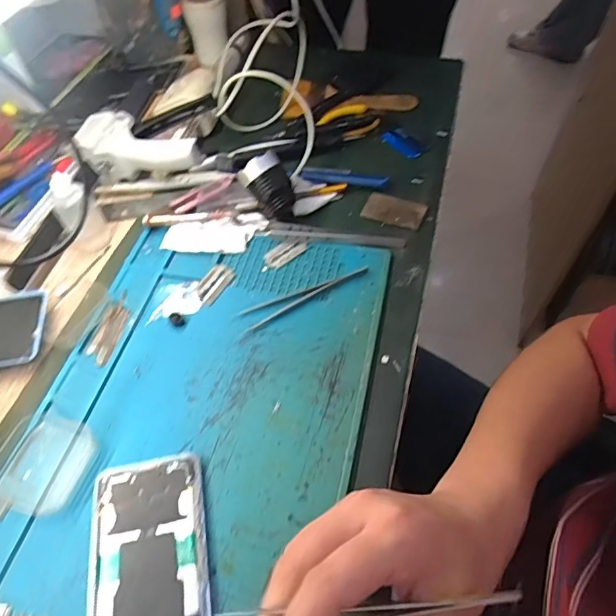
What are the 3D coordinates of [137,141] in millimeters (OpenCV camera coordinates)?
(-174, -170, 494)

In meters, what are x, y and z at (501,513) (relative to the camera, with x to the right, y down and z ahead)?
(0.109, 0.116, 0.272)

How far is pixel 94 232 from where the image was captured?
0.494 metres

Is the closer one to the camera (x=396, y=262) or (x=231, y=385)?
(x=231, y=385)

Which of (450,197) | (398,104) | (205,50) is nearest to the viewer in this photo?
(398,104)

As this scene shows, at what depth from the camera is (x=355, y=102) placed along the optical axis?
0.585 m

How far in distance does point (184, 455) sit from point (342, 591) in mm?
183

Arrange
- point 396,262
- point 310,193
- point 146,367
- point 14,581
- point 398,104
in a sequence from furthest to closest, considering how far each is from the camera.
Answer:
point 398,104
point 310,193
point 396,262
point 146,367
point 14,581

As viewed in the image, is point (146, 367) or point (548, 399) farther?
point (146, 367)

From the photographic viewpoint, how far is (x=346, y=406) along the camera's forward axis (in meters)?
0.372

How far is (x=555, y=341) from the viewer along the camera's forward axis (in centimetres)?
40.2

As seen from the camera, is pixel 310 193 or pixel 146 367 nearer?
pixel 146 367

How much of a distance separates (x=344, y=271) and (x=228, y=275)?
4.23 inches

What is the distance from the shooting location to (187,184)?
52.7 cm

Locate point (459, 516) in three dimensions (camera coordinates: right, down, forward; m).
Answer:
(0.077, 0.106, 0.247)

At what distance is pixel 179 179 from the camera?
52.3cm

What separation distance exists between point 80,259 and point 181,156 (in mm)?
141

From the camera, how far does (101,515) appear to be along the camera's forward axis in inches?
12.93

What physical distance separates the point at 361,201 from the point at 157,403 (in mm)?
279

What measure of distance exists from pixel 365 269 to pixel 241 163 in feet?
0.660

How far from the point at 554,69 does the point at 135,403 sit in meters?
2.268

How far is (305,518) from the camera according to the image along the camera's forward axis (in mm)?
327

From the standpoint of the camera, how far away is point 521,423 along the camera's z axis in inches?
13.65
